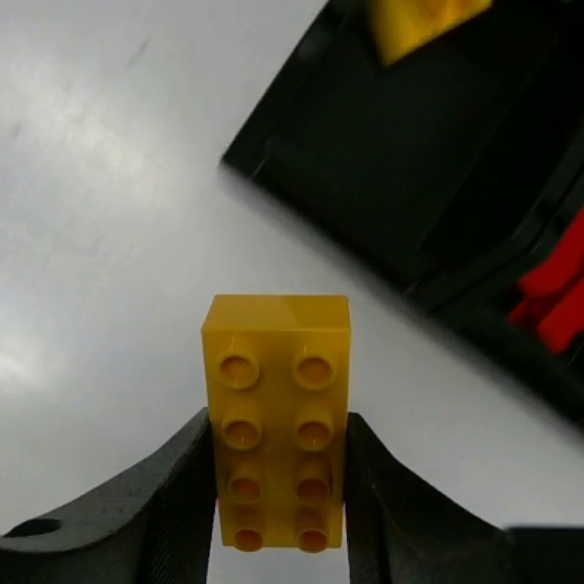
The yellow lego near (274,350) width? (Unit: inches)

Approximately 1.2 inches

What's the range from the camera to the yellow lego near (274,350)? (Unit: inches)

Approximately 4.9 inches

